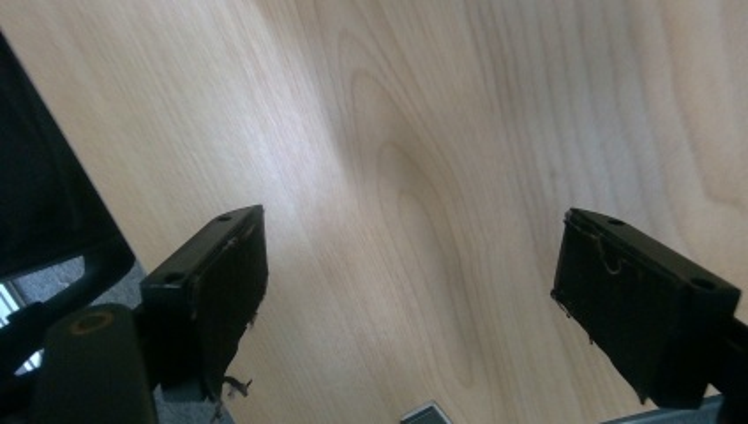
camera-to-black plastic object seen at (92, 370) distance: 6 centimeters.
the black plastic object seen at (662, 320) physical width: 3 centimeters.
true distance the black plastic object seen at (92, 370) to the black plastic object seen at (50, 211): 22 centimeters.
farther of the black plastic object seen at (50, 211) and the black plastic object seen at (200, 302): The black plastic object seen at (50, 211).
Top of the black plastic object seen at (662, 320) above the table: 9 centimeters.
